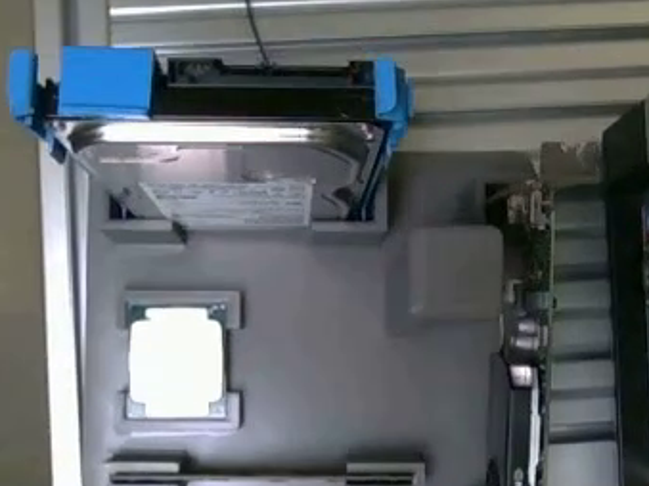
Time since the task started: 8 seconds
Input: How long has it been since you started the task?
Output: 8 seconds.
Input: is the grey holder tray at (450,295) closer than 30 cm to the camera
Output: yes
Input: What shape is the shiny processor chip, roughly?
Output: It is roughly square.
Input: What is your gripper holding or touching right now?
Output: Nothing that I can see.
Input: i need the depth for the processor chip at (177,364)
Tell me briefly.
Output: 34.2 cm, roughly.
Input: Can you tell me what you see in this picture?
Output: I see a grey fixture holding computer parts, including a hard drive with blue plastic pieces, a processor chip and a circuit board standing on edge, on a ridged metallic surface.
